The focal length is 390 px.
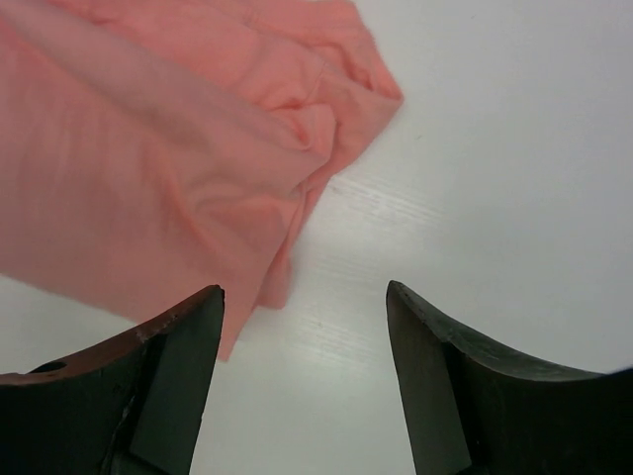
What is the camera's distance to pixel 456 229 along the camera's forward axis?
305 millimetres

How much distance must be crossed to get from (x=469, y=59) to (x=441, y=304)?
18.6cm

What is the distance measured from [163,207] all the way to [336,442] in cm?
23.6

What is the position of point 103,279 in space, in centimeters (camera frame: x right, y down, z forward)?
(-14.7, 2.7, 26.5)

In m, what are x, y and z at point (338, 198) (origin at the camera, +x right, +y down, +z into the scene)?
(0.015, -0.031, 0.287)

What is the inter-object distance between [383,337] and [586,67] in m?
0.261

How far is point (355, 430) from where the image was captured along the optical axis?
327mm

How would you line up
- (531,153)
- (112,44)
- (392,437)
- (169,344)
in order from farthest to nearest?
(392,437) → (531,153) → (112,44) → (169,344)

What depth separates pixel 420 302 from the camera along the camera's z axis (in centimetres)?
12.2

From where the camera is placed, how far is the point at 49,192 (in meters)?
0.253

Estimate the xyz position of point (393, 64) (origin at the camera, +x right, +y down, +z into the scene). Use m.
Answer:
(0.053, -0.124, 0.275)

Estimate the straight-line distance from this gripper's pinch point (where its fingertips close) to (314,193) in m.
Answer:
0.136

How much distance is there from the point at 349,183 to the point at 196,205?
0.109 metres

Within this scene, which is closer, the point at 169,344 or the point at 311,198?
the point at 169,344

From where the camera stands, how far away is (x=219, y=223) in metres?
0.262

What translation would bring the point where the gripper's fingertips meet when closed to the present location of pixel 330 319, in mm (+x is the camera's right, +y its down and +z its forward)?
(15, 42, 155)

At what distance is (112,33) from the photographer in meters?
0.244

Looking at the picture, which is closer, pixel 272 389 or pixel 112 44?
pixel 112 44

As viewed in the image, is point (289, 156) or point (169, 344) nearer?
point (169, 344)

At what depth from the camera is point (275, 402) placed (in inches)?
12.24

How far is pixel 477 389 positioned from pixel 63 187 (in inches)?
10.87

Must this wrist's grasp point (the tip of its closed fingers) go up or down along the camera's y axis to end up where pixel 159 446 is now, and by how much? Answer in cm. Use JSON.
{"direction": "down", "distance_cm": 2.9}

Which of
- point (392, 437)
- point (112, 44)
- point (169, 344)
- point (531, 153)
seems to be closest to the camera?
point (169, 344)

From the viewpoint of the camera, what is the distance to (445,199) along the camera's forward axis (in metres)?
0.299

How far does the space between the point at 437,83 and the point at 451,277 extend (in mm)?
148

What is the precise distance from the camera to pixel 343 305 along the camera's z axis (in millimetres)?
303

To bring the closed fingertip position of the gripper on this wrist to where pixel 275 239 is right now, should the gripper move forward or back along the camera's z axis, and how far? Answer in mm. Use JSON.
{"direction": "forward", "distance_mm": 123}
